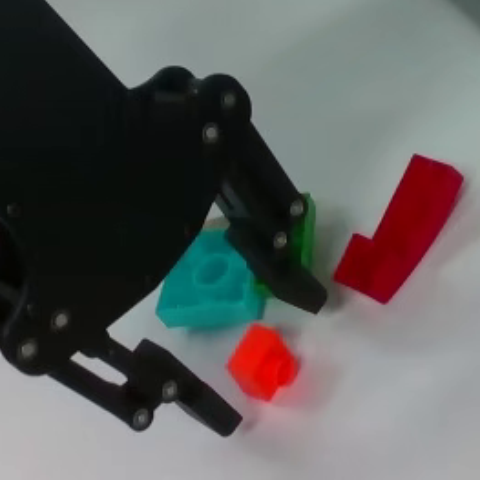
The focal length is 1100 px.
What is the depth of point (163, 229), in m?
0.249
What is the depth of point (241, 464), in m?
0.310
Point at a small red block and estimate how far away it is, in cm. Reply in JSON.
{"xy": [263, 360], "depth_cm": 31.3}
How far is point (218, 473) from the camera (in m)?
0.312
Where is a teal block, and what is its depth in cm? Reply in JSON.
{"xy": [212, 283], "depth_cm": 34.0}
